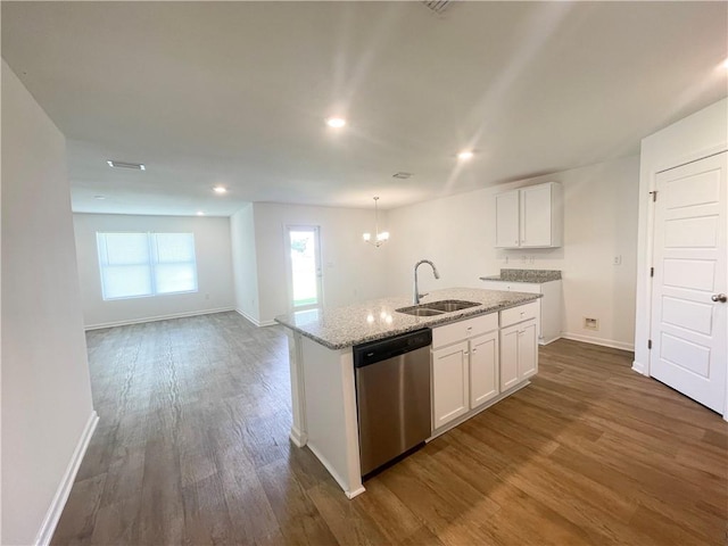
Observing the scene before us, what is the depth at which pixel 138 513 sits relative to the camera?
5.55 ft

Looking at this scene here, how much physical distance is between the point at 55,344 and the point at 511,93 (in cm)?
345

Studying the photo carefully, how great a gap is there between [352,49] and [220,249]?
23.1ft

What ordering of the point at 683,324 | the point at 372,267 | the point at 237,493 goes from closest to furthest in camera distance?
the point at 237,493 < the point at 683,324 < the point at 372,267

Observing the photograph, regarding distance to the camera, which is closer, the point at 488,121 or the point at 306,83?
the point at 306,83

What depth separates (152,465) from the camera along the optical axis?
208 cm

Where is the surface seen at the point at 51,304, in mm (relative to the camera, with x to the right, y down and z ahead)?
(-2025, 203, 1958)

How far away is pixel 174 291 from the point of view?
23.3ft

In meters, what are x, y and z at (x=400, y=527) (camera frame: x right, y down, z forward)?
(0.19, 1.30, 1.54)

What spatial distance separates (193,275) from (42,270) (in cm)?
587

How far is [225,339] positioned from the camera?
17.0ft

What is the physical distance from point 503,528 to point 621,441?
128 centimetres

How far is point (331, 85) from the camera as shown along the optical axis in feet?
6.19

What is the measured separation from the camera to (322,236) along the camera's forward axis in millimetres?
6574

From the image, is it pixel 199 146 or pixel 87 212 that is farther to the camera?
pixel 87 212

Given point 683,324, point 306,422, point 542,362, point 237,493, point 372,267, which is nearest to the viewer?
point 237,493

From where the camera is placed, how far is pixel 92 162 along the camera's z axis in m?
3.12

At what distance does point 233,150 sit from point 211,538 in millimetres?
2946

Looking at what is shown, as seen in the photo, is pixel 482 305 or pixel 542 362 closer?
pixel 482 305

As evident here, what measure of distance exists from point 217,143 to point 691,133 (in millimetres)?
4134

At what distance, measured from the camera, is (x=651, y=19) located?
143 cm

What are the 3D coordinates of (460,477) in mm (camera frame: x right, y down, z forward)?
(597, 1268, 1874)

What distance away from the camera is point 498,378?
2646 millimetres
